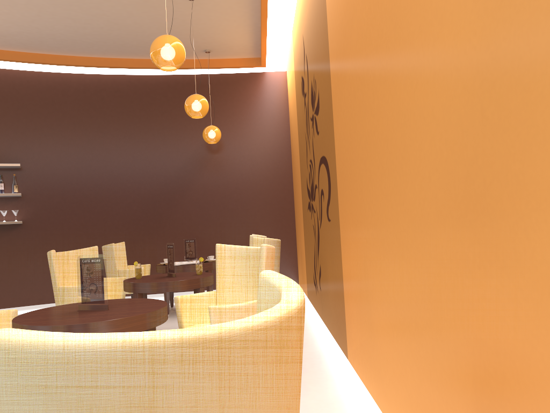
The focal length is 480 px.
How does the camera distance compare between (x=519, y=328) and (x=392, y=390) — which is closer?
(x=519, y=328)

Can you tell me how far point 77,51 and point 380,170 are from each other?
6642 millimetres

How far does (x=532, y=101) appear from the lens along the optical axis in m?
1.01

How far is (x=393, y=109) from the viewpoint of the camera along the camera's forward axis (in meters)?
2.03

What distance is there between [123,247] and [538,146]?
6.47m

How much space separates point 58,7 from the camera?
597cm

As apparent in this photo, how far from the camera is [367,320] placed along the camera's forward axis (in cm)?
278

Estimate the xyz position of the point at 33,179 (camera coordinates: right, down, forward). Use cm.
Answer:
(-381, -42, 750)

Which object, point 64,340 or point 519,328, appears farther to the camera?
point 519,328

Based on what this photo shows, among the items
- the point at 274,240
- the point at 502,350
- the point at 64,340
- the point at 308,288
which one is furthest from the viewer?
the point at 308,288

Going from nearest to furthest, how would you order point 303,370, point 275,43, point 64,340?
1. point 64,340
2. point 303,370
3. point 275,43

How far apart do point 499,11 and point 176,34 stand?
6502mm

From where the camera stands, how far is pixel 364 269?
2777 millimetres

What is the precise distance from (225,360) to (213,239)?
7.49 meters

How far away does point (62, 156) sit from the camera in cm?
768

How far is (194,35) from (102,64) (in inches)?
69.0

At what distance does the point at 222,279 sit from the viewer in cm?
348

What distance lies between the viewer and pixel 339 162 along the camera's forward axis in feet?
11.4

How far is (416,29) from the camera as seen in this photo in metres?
1.70

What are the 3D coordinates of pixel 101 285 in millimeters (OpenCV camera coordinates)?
(-1042, 473, 2866)

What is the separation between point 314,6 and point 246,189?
13.9 ft

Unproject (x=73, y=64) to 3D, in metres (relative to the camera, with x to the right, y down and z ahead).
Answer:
(-3.20, -2.26, 7.58)

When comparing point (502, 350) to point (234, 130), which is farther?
point (234, 130)
